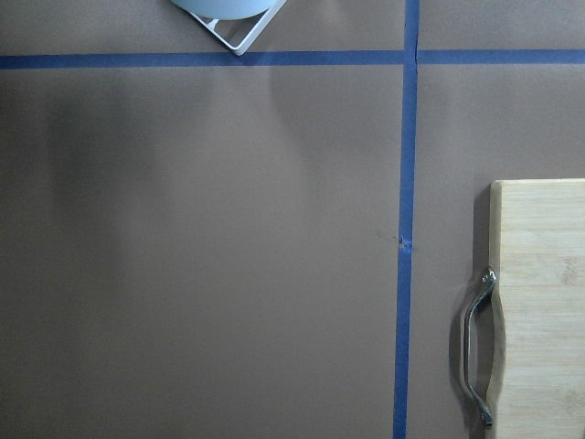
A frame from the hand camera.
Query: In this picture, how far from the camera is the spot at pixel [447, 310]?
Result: 31.2 cm.
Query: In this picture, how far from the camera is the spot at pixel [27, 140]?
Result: 31.7 cm.
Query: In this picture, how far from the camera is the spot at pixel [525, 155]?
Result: 30.0 cm.
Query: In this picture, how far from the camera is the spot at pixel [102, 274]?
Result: 32.1 cm.
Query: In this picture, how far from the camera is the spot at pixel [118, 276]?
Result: 32.1 cm.
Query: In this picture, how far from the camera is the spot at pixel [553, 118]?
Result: 29.8 cm.
